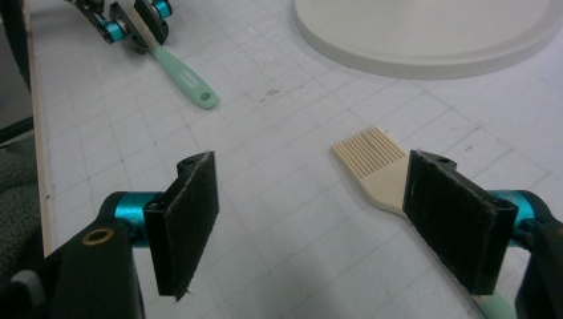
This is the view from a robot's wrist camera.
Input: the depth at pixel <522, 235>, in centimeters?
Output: Approximately 6.4 cm
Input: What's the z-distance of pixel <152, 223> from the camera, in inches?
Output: Approximately 2.7 in
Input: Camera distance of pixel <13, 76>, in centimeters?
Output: Approximately 150.1 cm
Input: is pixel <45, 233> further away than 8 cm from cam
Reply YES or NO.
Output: YES
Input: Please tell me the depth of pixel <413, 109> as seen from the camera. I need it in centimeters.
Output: Approximately 18.0 cm
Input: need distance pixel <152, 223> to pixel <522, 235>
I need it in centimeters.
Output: Approximately 8.5 cm
